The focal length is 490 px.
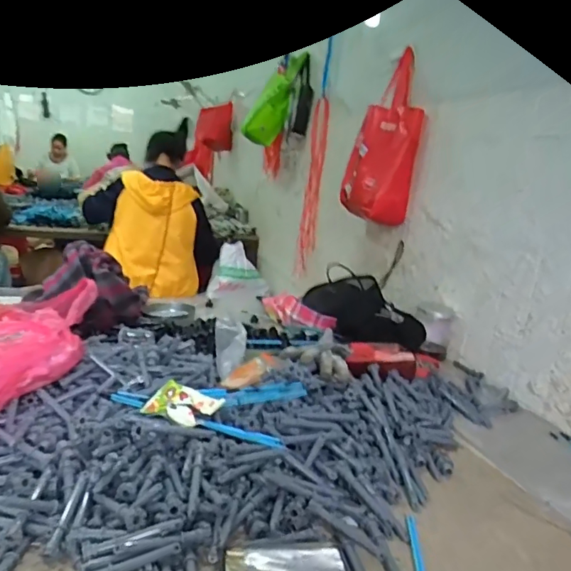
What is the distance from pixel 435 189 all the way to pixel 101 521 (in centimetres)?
99.5

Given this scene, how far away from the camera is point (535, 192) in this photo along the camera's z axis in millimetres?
907

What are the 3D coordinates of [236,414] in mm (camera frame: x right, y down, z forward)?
(-69, 184, 697)

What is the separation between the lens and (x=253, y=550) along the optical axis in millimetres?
520

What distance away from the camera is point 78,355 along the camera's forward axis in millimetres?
723

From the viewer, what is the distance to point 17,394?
2.086ft

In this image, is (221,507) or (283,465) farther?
(283,465)

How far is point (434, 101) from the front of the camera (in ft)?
3.841

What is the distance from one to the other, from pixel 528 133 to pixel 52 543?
0.982 m

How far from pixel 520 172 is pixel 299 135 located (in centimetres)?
125.7

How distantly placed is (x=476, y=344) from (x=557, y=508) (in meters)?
0.444

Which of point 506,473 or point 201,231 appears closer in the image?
point 506,473

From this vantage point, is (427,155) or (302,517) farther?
(427,155)

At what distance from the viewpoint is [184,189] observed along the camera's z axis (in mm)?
1995

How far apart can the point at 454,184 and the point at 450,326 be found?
32.7 centimetres

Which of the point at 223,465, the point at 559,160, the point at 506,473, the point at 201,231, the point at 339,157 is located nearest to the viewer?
the point at 223,465

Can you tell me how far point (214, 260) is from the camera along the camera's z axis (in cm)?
222.4

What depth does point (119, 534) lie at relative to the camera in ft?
1.613

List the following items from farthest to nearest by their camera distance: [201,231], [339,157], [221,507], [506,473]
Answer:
[201,231]
[339,157]
[506,473]
[221,507]

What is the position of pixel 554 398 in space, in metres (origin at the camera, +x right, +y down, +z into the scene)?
(0.469, 0.196, 0.852)

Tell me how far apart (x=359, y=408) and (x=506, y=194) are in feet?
1.761

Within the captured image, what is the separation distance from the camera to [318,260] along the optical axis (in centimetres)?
184.5

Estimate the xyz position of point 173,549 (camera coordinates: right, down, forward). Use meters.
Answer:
(-0.112, 0.265, 0.490)
